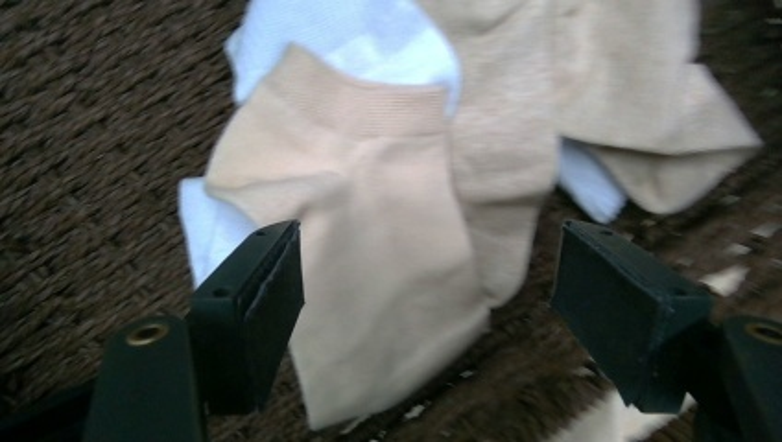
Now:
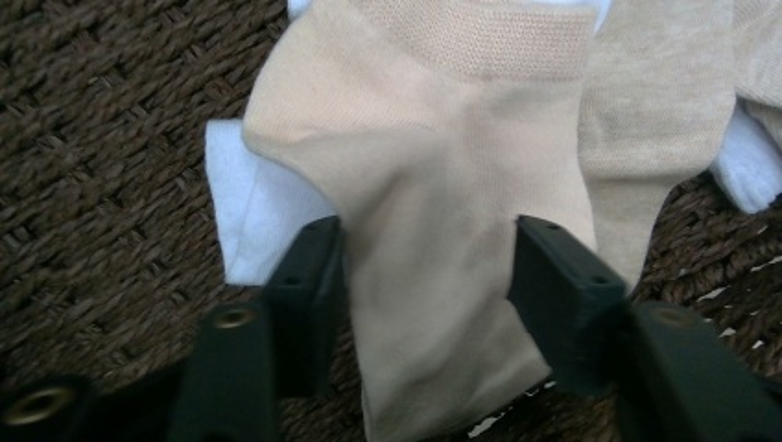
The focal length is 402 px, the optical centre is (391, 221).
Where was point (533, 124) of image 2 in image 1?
[413, 166]
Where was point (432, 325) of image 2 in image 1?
[347, 316]
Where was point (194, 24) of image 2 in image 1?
[173, 113]
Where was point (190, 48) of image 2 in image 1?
[171, 130]
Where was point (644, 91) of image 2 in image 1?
[495, 137]
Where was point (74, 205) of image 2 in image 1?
[83, 247]
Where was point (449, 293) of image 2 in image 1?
[359, 292]
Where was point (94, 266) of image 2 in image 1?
[97, 293]
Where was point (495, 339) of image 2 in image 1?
[403, 330]
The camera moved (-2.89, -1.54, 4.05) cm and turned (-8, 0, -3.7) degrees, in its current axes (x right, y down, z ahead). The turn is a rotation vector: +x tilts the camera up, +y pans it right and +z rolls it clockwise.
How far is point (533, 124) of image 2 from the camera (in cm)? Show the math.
Match in image 1: (413, 166)
Lens distortion: small
Corrected for the turn = (413, 166) rotated by (8, 0, 3.7) degrees = (419, 109)
Parallax in x = 419 - 533 = -114 px
Pixels from centre = 419 - 391 = 28 px
Depth = (focal length · move right - pixels from centre · move ahead) / parallax = (402 · (-2.89) - 28 · 4.05) / (-114) = (-1161.78 - 113.4) / (-114) = -1275.18 / (-114) = 11.2 cm
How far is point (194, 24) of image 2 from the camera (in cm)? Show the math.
Match in image 1: (173, 113)
Lens distortion: small
Corrected for the turn = (173, 113) rotated by (8, 0, 3.7) degrees = (171, 35)
Parallax in x = 171 - 194 = -23 px
Pixels from centre = 171 - 391 = -220 px
Depth = (focal length · move right - pixels from centre · move ahead) / parallax = (402 · (-2.89) - (-220) · 4.05) / (-23) = (-1161.78 - (-891)) / (-23) = -270.78 / (-23) = 11.8 cm
